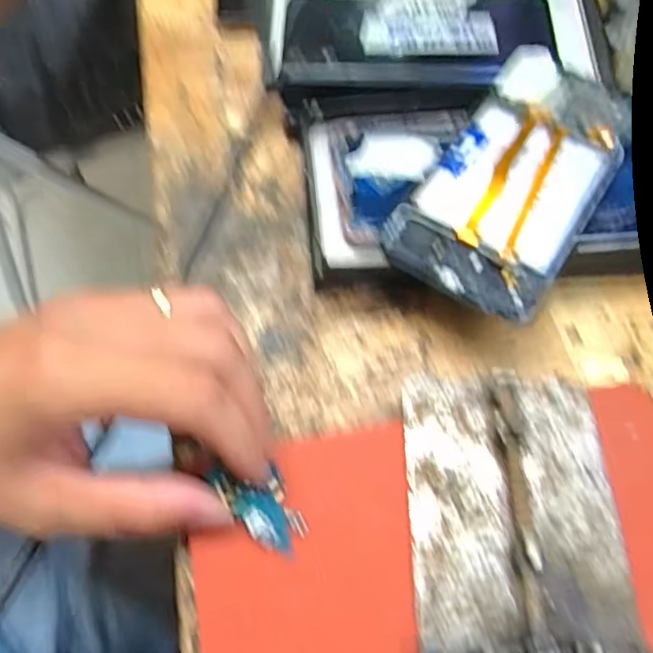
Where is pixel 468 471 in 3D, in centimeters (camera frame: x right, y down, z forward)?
(5.7, 5.9, 23.4)

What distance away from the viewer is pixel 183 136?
1.113 feet

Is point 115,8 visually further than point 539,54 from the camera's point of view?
Yes

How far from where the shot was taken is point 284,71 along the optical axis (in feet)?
1.040

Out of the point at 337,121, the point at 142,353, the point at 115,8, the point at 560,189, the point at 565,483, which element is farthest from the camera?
the point at 115,8

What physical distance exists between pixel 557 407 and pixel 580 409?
1.0 centimetres

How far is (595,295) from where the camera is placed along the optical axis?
28.3 cm

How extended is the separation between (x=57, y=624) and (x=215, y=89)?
32.3cm

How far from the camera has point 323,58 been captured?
31.4 centimetres

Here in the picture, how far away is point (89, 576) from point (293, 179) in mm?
248

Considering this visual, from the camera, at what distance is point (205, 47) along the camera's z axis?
37.1cm

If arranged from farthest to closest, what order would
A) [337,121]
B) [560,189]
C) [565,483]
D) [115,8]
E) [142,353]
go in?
[115,8] → [337,121] → [560,189] → [565,483] → [142,353]

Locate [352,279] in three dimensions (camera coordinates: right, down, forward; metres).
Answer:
(0.013, -0.023, 0.285)

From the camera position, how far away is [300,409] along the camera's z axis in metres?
0.256

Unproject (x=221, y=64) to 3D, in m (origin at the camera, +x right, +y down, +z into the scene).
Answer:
(-0.066, -0.164, 0.364)

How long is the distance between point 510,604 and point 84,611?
239mm

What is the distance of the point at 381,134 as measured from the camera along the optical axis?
0.300m

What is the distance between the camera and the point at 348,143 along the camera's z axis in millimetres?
298

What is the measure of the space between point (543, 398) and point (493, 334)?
42 millimetres

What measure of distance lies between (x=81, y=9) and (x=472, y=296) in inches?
21.92

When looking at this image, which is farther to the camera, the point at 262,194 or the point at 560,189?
the point at 262,194

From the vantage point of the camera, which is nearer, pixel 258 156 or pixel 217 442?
pixel 217 442

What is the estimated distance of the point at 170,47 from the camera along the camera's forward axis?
1.222ft
